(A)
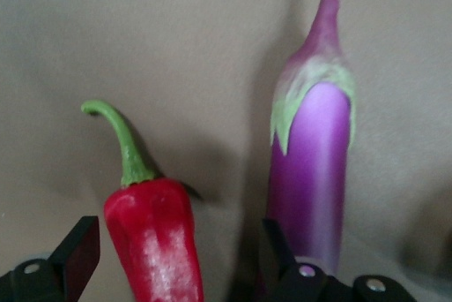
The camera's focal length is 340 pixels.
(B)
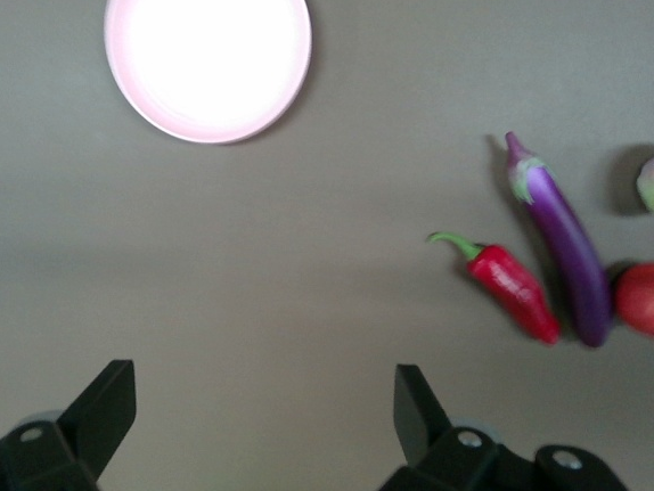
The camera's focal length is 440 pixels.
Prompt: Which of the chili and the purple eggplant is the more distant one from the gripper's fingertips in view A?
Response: The purple eggplant.

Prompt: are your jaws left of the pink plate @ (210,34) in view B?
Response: No.

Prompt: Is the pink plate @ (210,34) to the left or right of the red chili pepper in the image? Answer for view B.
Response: Left.

